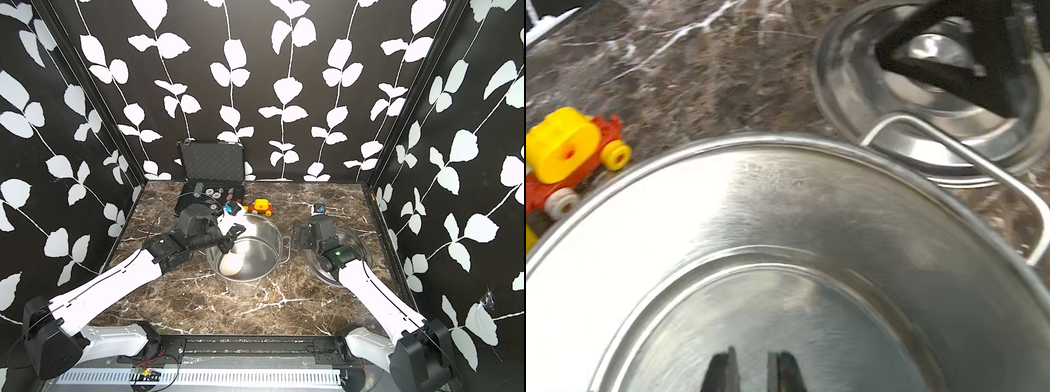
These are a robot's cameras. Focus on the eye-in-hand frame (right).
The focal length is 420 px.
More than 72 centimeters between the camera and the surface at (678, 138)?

no

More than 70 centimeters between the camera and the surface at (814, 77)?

no

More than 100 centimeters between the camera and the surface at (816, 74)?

no

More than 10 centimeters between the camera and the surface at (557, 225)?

yes

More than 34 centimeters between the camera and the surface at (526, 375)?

no

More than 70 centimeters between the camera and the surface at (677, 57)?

no

